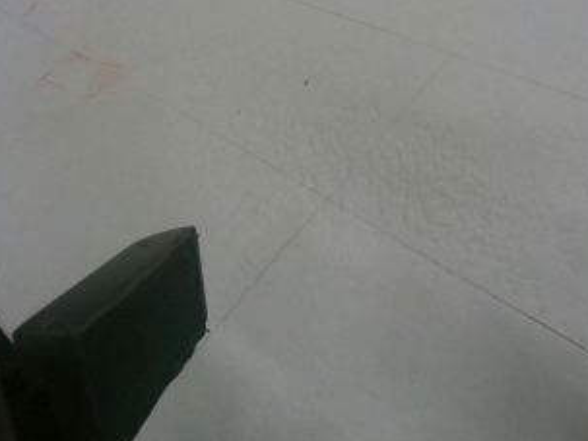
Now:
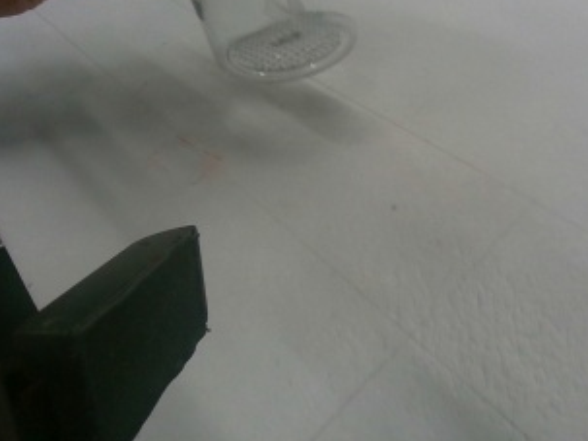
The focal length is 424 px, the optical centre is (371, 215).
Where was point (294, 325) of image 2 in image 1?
[206, 210]
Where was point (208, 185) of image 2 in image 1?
[108, 94]
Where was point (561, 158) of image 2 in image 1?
[481, 8]
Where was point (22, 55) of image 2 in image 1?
out of view
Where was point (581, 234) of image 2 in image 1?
[503, 76]
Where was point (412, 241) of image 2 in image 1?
[326, 111]
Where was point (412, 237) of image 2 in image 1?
[326, 108]
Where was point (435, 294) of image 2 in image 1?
[352, 157]
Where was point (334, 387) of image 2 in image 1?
[251, 261]
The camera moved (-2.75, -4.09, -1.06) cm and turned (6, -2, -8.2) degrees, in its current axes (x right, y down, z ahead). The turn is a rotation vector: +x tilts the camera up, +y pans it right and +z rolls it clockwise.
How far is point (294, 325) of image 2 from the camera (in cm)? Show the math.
Same point in image 1: (206, 210)
Lens distortion: small
Without the rotation = (206, 210) rotated by (-6, 2, 8.2) degrees = (222, 232)
Shift in y = 232 - 325 = -93 px
Pixels from centre = 232 - 215 = 17 px
Depth = (focal length * move down - pixels from centre * move ahead) / shift = (424 * (-4.09) - 17 * (-1.06)) / (-93) = (-1734.16 - (-18.02)) / (-93) = -1716.14 / (-93) = 18.5 cm
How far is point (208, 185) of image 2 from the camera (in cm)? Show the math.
Same point in image 1: (108, 94)
Lens distortion: small
Without the rotation = (108, 94) rotated by (-6, 2, 8.2) degrees = (151, 109)
Shift in y = 109 - 185 = -76 px
Pixels from centre = 109 - 215 = -106 px
Depth = (focal length * move down - pixels from centre * move ahead) / shift = (424 * (-4.09) - (-106) * (-1.06)) / (-76) = (-1734.16 - 112.36) / (-76) = -1846.52 / (-76) = 24.3 cm
